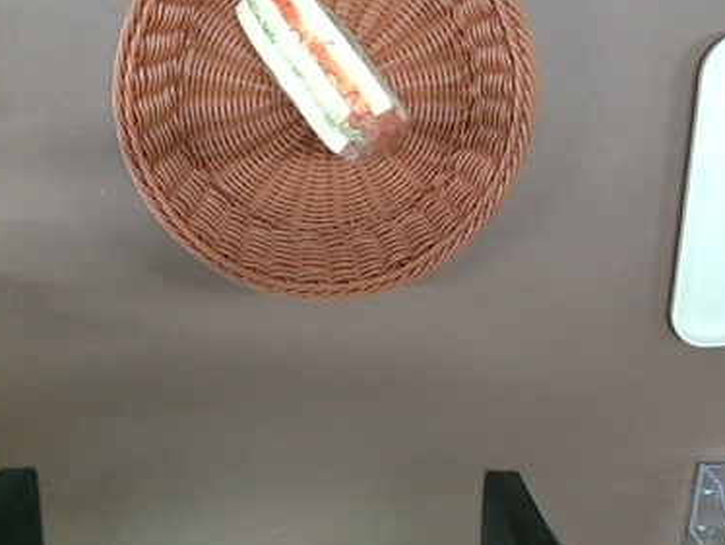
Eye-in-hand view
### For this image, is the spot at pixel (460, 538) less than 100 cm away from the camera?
Yes

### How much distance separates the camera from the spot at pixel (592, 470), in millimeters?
Roughly 719 mm

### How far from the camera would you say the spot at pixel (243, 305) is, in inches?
Roughly 24.8 in

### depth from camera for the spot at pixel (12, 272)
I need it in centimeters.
Roughly 60.3 cm

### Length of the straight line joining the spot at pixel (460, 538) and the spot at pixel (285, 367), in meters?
Roughly 0.250 m

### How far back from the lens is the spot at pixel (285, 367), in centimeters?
Roughly 65.5 cm

